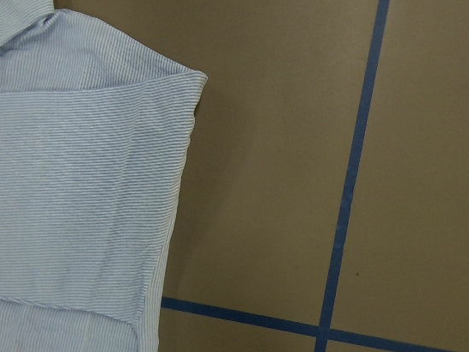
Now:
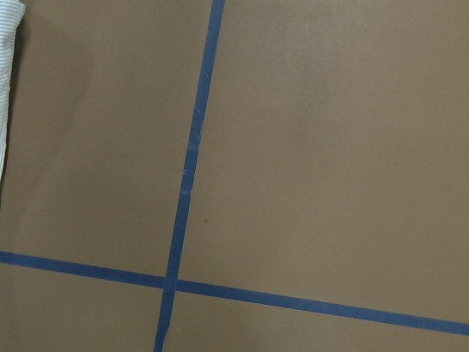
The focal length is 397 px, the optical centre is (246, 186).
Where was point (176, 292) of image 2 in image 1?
[328, 341]
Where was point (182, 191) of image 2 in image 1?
[335, 246]
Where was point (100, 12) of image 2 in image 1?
[264, 82]
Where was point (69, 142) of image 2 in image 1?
[233, 197]
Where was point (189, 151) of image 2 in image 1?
[342, 209]
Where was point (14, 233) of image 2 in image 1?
[179, 280]
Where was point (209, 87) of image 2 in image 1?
[361, 151]
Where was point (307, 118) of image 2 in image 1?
[450, 181]
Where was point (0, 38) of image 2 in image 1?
[193, 107]
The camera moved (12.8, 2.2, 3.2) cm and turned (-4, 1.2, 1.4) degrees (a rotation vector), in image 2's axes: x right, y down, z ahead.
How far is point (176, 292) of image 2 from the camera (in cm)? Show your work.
Same point in image 1: (328, 341)
Lens distortion: small
With the camera's turn undone = (328, 341) rotated by (4, -1.2, -1.4) degrees = (321, 307)
Disparity in x = 321 − 176 = 145 px
Pixels from centre = 321 − 246 = 75 px
Depth = (focal length × move right − pixels from centre × move ahead) ÷ disparity = (397 × 12.8 − 75 × 3.2) ÷ 145 = (5081.6 − 240) ÷ 145 = 4841.6 ÷ 145 = 33.4 cm
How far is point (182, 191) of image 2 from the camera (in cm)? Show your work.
Same point in image 1: (335, 246)
Lens distortion: small
With the camera's turn undone = (335, 246) rotated by (4, -1.2, -1.4) degrees = (327, 216)
Disparity in x = 327 − 182 = 145 px
Pixels from centre = 327 − 246 = 81 px
Depth = (focal length × move right − pixels from centre × move ahead) ÷ disparity = (397 × 12.8 − 81 × 3.2) ÷ 145 = (5081.6 − 259.2) ÷ 145 = 4822.4 ÷ 145 = 33.3 cm
